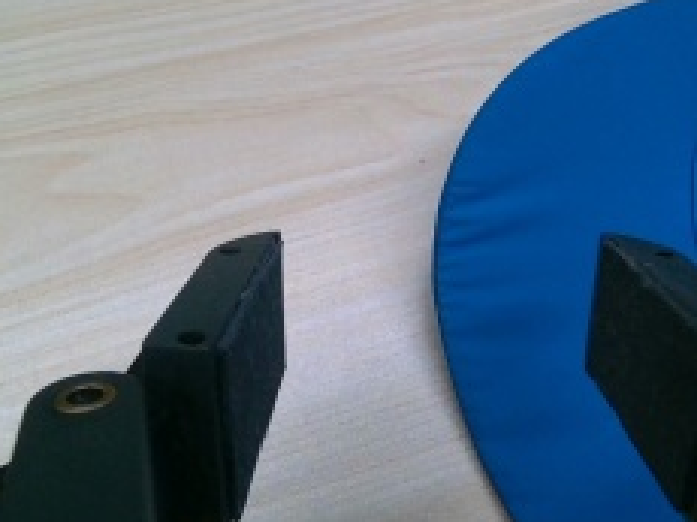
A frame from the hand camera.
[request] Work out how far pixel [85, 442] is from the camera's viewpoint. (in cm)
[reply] approx. 6.5 centimeters
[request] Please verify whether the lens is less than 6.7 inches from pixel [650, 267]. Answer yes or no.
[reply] yes
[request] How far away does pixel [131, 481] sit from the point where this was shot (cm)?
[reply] approx. 6.0 centimeters
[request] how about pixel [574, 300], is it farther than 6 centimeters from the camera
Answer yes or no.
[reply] yes
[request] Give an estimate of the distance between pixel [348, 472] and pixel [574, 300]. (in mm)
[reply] approx. 65 millimeters
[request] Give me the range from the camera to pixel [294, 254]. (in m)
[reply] approx. 0.172 meters
